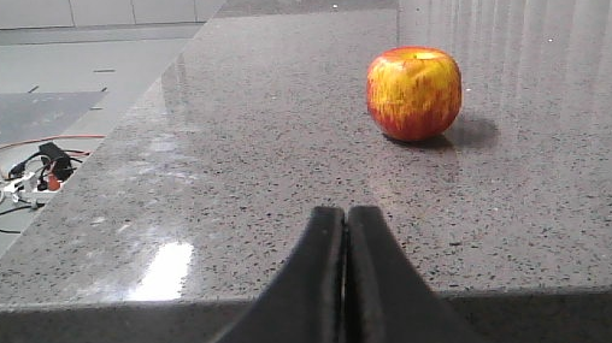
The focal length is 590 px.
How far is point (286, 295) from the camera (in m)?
0.09
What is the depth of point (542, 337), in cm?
29.4
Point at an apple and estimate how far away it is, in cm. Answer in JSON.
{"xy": [415, 92], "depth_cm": 41.9}
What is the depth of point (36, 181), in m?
2.17
